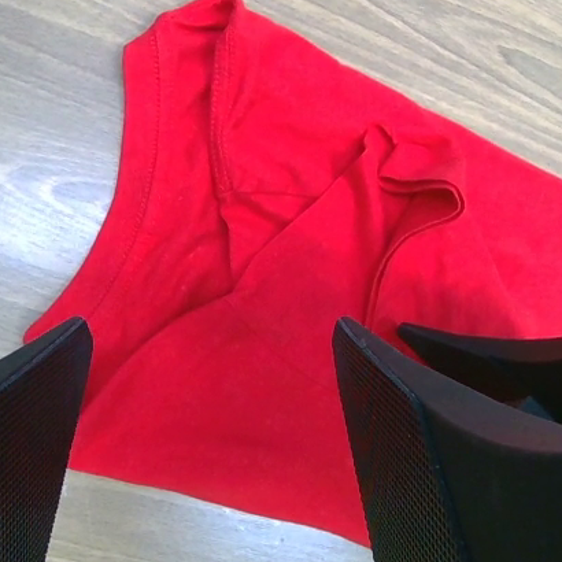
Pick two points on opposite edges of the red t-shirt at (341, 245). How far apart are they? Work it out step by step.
True span: about 24.1 cm
Opposite edges: (200, 497), (419, 107)
Apparent span = sqrt((419 - 200)^2 + (497 - 107)^2) = 447 px
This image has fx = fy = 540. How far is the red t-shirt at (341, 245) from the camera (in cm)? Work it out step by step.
Depth = focal length * true span / apparent span = 540 * 24.1 / 447 = 29.1 cm
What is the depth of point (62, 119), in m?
0.26
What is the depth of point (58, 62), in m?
0.26
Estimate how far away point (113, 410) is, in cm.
26.2
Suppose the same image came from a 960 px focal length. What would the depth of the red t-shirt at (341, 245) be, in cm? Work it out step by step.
Depth = focal length * true span / apparent span = 960 * 24.1 / 447 = 51.8 cm
